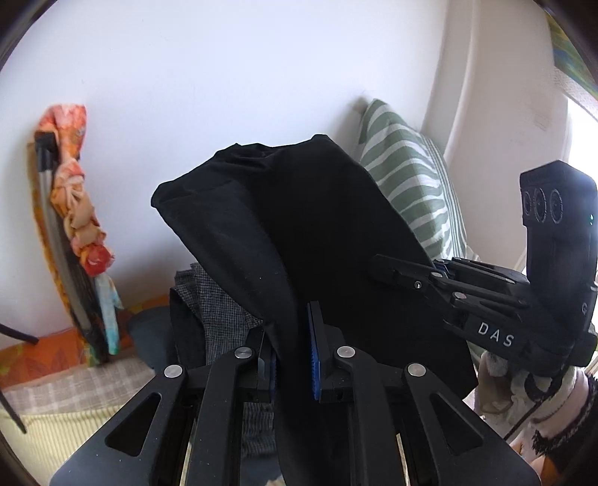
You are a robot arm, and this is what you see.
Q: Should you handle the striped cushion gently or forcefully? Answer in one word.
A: Gently
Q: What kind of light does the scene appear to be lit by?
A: Daylight from the right
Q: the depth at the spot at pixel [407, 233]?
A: 15.0 cm
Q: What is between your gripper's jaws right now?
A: A piece of black fabric
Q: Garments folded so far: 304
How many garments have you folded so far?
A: 304 garments
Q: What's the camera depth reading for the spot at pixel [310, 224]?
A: 15.7 cm
